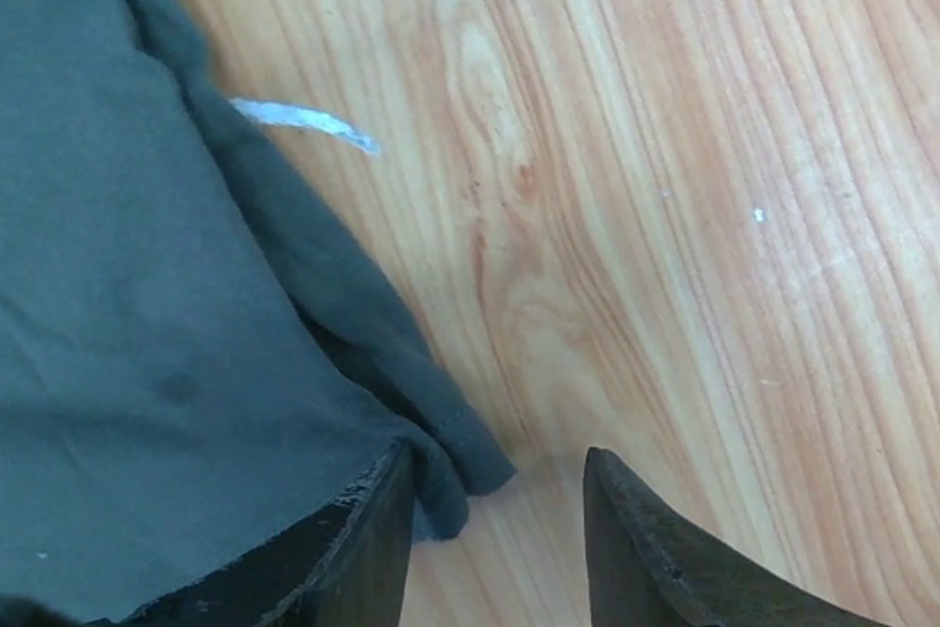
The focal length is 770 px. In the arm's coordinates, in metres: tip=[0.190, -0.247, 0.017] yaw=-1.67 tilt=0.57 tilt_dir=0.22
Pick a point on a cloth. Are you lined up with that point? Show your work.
Cloth: at (84, 364)
Where the gripper would land: (505, 447)
Error right in the image ≈ -0.086 m
Error up in the image ≈ 0.014 m
Image right, in the arm's axes = (cos(yaw), sin(yaw)) = (cos(-1.67), sin(-1.67)) = (-0.099, -0.995)
Image up, in the arm's axes = (-sin(yaw), cos(yaw)) = (0.995, -0.099)
Move = error right × image right + error up × image up = -0.086 × (-0.099, -0.995) + 0.014 × (0.995, -0.099) = (0.022, 0.084) m
Target = tip + move = (0.190, -0.247) + (0.022, 0.084) = (0.212, -0.163) m
Distance to move = √(0.022² + 0.084²) = 0.087 m
Lined up (within 0.02 m)? 0.087 ≥ 0.02, so no
